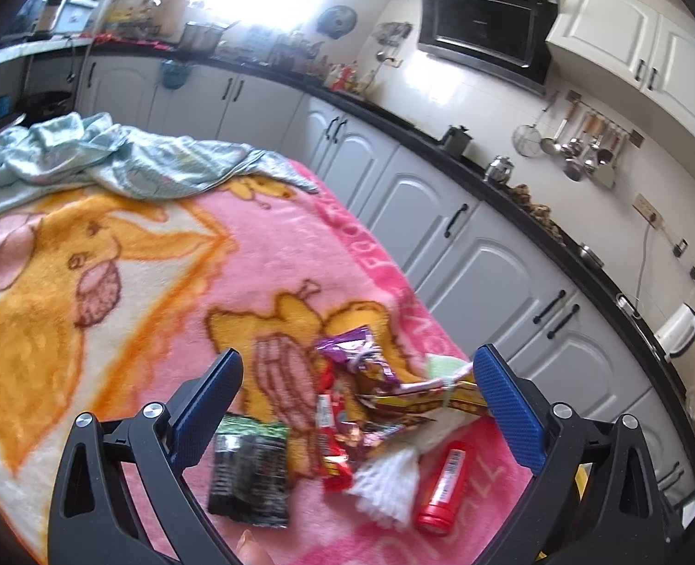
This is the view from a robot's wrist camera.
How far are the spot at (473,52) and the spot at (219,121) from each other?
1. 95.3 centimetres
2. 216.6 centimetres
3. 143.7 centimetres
3. 143.7 centimetres
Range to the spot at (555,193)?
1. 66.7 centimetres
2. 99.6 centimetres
2. 99.6 centimetres
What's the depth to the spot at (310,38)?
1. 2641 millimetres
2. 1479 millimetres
2. 1479 millimetres
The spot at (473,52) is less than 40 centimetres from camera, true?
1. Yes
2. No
2. No
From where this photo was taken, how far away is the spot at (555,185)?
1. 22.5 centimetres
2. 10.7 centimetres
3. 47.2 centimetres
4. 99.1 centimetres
4. 99.1 centimetres
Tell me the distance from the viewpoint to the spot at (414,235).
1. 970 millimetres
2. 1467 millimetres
1. 970 millimetres
